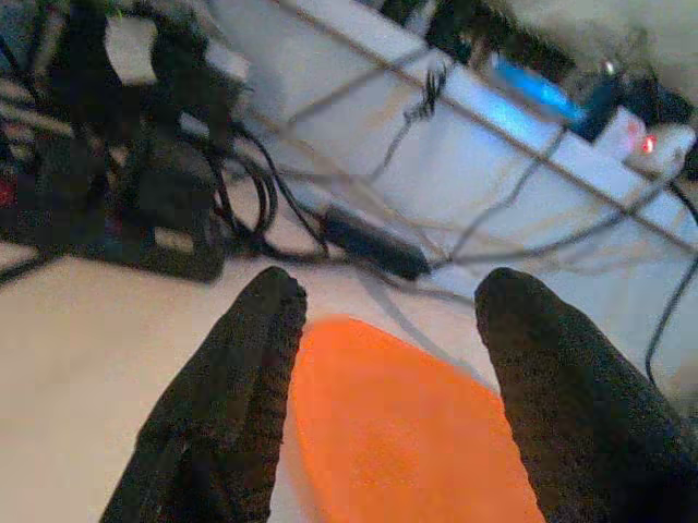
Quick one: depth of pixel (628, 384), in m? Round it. Roughly 0.06 m from the viewpoint.
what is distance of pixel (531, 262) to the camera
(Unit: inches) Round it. 22 in from the camera.
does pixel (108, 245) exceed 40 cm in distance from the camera no
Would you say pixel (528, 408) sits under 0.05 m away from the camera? no
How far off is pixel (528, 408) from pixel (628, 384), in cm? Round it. Best guess: 2 cm.
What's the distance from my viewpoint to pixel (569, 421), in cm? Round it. The camera is 6 cm from pixel (569, 421).
